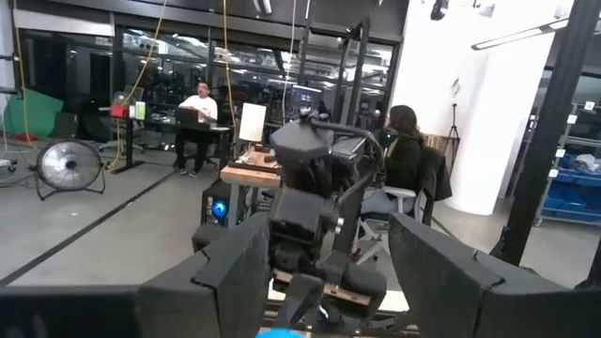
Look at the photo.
1. How far is pixel [450, 227] from where the picture was taken?
roughly 3.77m
2. Pixel [450, 227] and pixel [130, 53]: distance?
roughly 5.32m
3. Need the closer of pixel [38, 200] and pixel [47, 125] to the camera.
pixel [38, 200]
4. Work out how far pixel [99, 69] is from pixel [481, 241].
roughly 5.94m
5. Pixel [468, 179] — depth?
roughly 4.37m
